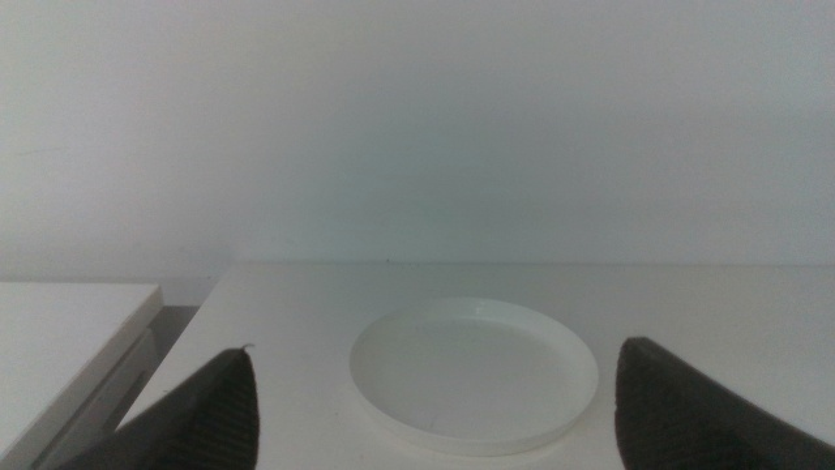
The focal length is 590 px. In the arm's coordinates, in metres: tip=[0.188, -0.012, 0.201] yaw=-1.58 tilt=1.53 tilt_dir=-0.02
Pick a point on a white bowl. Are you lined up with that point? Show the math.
White bowl: pixel (472, 372)
Spot straight below the gripper: below the image
Offset right in the image ≈ 0.050 m
Offset up in the image ≈ 0.285 m
Image right, in the arm's axes = (cos(yaw), sin(yaw)) = (cos(-1.58), sin(-1.58)) = (-0.009, -1.000)
Image up, in the arm's axes = (-sin(yaw), cos(yaw)) = (1.000, -0.009)
Move = offset right · image right + offset up · image up = 0.050 · (-0.009, -1.000) + 0.285 · (1.000, -0.009) = (0.285, -0.053) m
Target = tip + move = (0.188, -0.012) + (0.285, -0.053) = (0.473, -0.065) m
Distance to move = √(0.285² + (-0.053)²) = 0.290 m
Lined up (within 0.02 m)? 0.290 ≥ 0.02, so no
